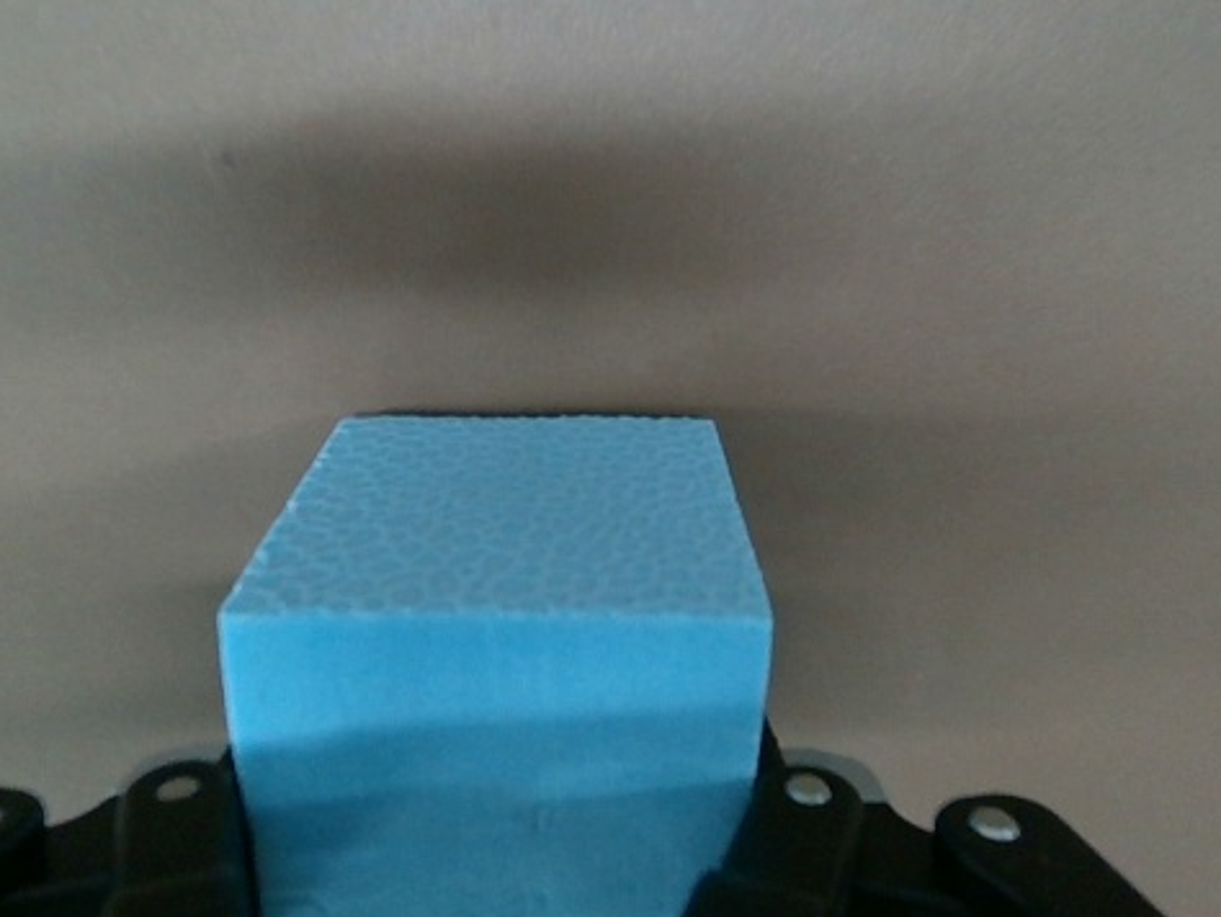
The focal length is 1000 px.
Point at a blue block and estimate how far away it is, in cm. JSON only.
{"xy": [498, 627], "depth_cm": 10.9}
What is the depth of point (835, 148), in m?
0.148
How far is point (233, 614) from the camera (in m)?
0.108
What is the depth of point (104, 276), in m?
0.152
